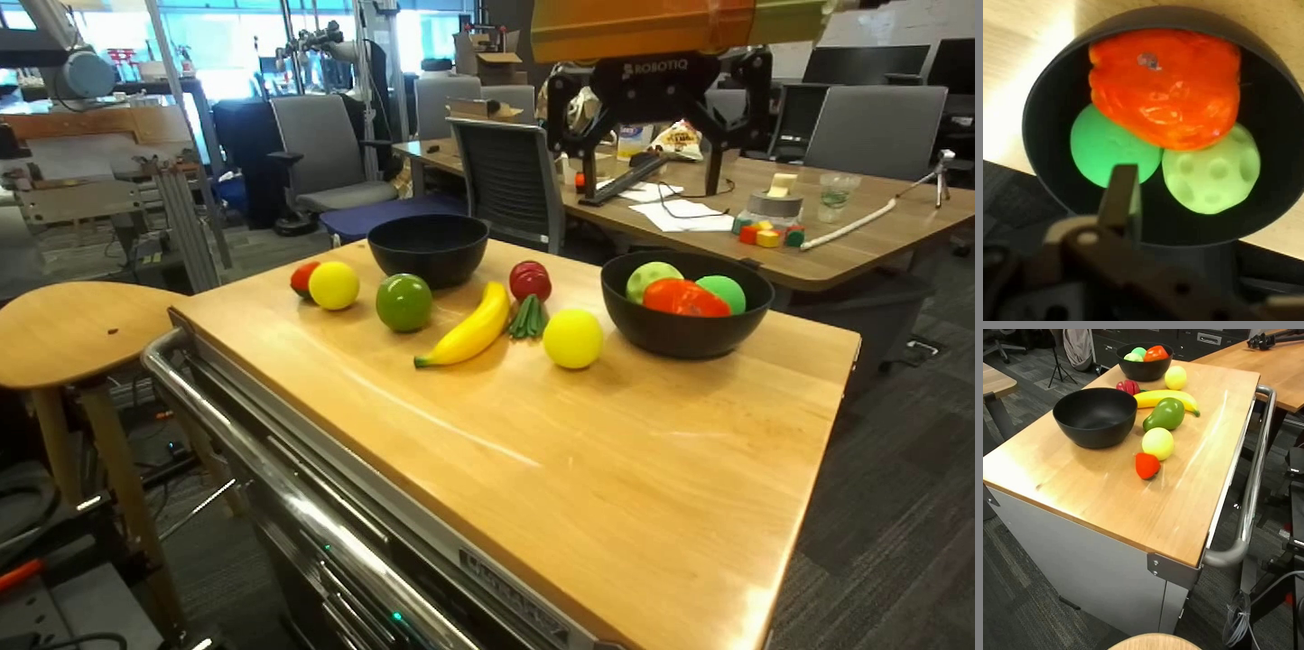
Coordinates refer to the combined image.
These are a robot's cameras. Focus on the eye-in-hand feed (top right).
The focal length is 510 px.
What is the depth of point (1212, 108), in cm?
26.2
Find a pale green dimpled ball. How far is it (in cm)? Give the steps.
Pixel: (1211, 171)
Opposite edges: (1169, 190), (1259, 156)
Span in the image = sqrt((1259 - 1169)^2 + (190 - 156)^2) = 96 px
Actual span ≈ 5.9 cm
Depth = focal length * actual span / span in the image = 510 * 5.9 / 96 = 31.3 cm
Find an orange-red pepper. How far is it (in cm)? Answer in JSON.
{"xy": [1168, 87], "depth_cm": 25.8}
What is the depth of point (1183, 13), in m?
0.258
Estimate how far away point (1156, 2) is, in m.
0.301
